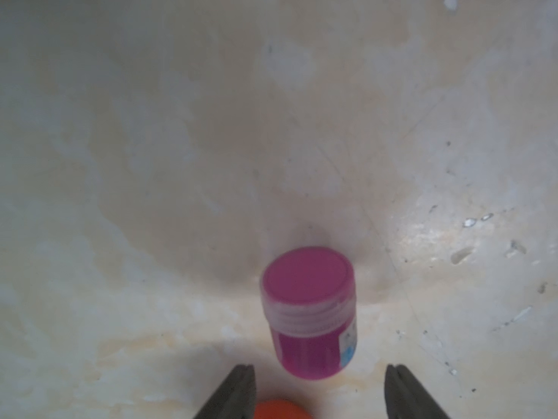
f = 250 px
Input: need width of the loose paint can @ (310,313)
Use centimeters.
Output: 3.0 centimeters.
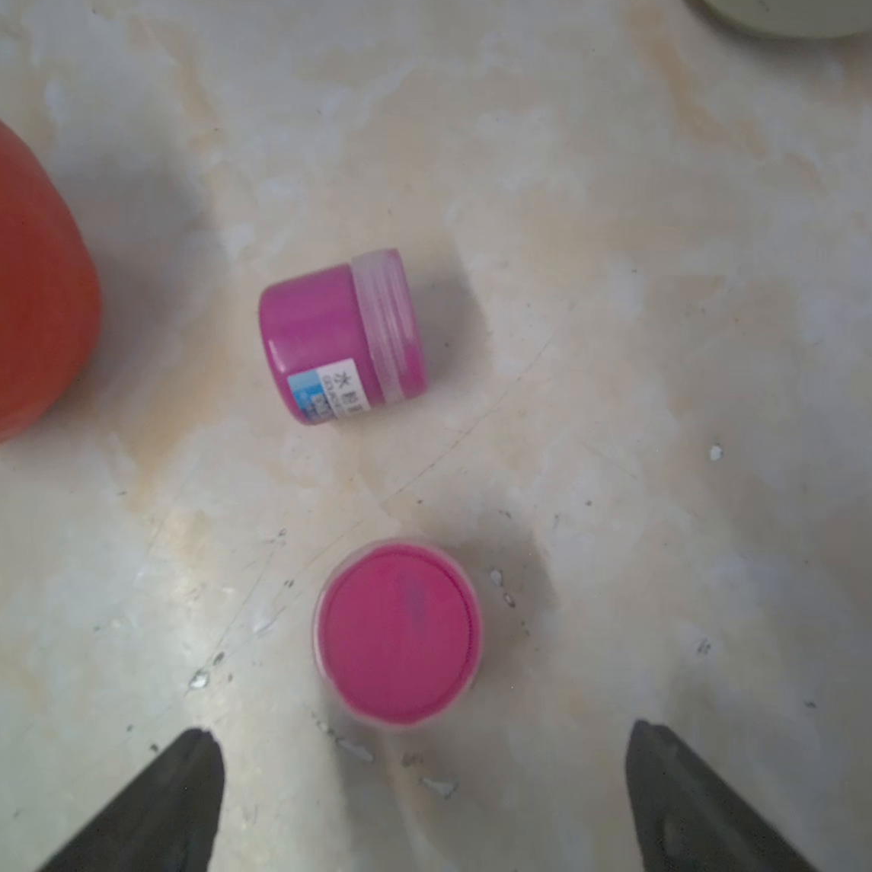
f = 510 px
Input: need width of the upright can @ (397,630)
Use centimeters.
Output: 3.1 centimeters.
